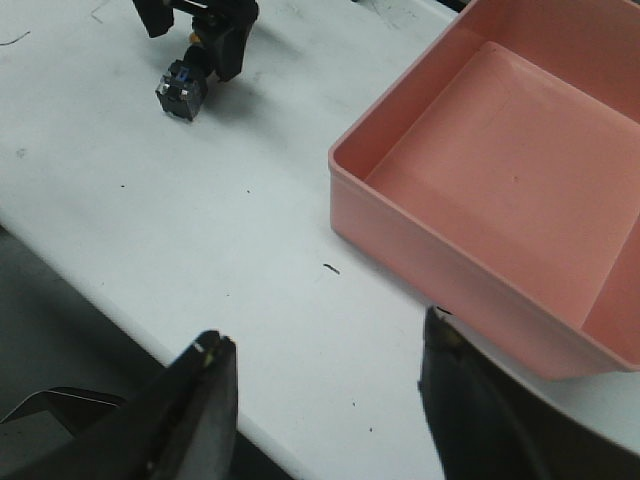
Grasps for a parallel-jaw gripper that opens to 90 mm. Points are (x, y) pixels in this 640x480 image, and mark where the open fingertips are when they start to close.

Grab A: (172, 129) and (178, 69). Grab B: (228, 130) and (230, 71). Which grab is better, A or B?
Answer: A

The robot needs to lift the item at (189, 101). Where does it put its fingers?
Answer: [[149, 91], [215, 112]]

